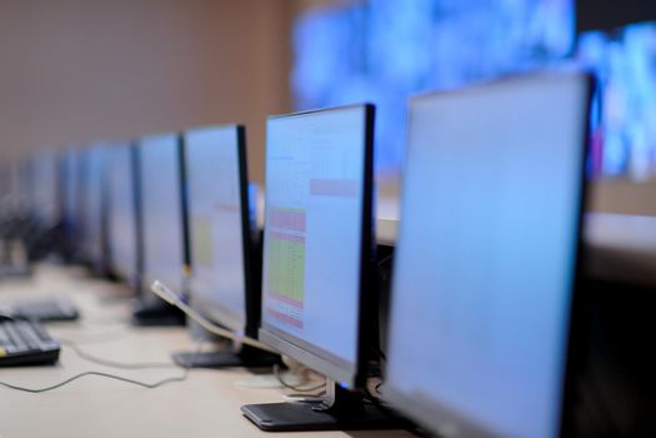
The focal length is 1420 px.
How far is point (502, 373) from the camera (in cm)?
145.4
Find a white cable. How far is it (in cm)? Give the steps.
Location: (203, 319)
Edges: (150, 287), (279, 353)
Size in the image = sqrt((279 - 150)^2 + (353 - 287)^2) = 145 px
Real size ≈ 22.4 cm
Distance = focal length * real size / size in the image = 1420 * 22.4 / 145 = 219.4 cm
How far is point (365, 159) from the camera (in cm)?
167.8
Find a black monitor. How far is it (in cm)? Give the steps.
Location: (319, 260)
Edges: (319, 428), (321, 110)
Size in the image = sqrt((321 - 319)^2 + (428 - 110)^2) = 318 px
Real size ≈ 40.2 cm
Distance = focal length * real size / size in the image = 1420 * 40.2 / 318 = 179.5 cm
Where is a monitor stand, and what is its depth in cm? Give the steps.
Location: (324, 413)
Edges: (243, 413), (404, 421)
Size in the image = sqrt((404 - 243)^2 + (421 - 413)^2) = 161 px
Real size ≈ 21.3 cm
Distance = focal length * real size / size in the image = 1420 * 21.3 / 161 = 187.9 cm
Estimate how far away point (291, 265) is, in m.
1.88
